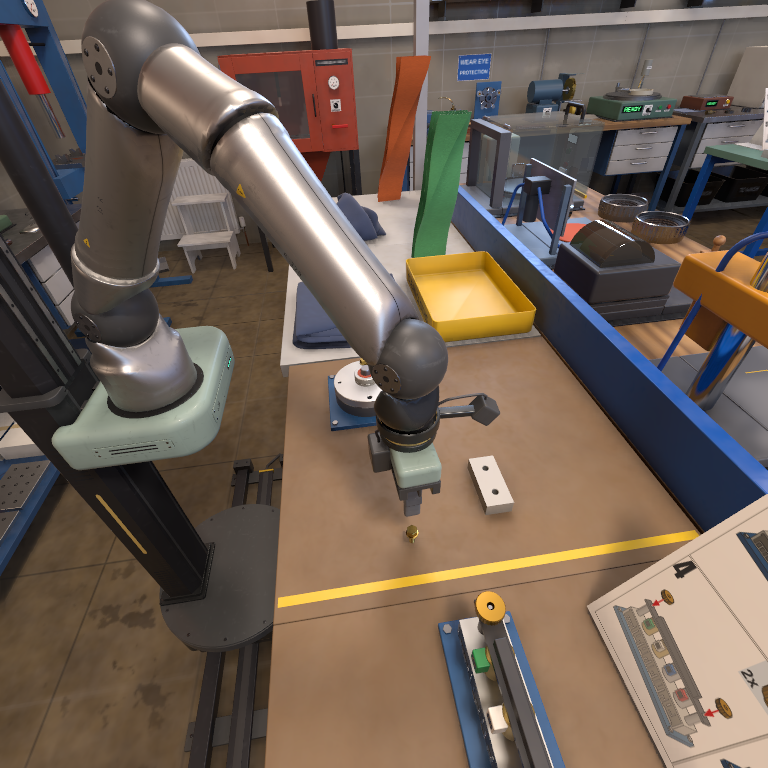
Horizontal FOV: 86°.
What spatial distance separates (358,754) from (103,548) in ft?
4.96

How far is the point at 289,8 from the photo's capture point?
9.293 ft

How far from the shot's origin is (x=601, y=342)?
735mm

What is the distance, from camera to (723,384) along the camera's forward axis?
2.161 ft

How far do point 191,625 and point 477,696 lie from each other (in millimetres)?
944

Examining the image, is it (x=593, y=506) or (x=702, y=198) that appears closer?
(x=593, y=506)

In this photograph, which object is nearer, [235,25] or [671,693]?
[671,693]

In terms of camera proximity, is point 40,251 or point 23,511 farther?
point 40,251

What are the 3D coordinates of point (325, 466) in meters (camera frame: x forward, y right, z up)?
(0.677, -0.097, -0.137)

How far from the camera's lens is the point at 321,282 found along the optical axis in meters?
0.36

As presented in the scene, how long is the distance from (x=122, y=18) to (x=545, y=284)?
0.82 meters

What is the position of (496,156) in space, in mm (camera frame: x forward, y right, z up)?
(1462, 403, 814)

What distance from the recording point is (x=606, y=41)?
3206mm

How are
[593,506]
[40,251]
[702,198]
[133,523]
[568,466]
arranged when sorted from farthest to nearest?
[702,198] → [40,251] → [133,523] → [568,466] → [593,506]

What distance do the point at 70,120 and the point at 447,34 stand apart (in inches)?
103.70

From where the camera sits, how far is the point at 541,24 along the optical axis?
305.1 centimetres

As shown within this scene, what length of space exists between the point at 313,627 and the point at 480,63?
3960 mm

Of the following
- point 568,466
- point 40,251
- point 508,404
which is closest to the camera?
point 568,466

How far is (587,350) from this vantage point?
0.78 metres

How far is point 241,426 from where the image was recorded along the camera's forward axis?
195.9 cm

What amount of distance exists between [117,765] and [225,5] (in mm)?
3970

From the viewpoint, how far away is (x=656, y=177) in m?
3.78

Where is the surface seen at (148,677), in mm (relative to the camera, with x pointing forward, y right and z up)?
(1186, -684, -852)
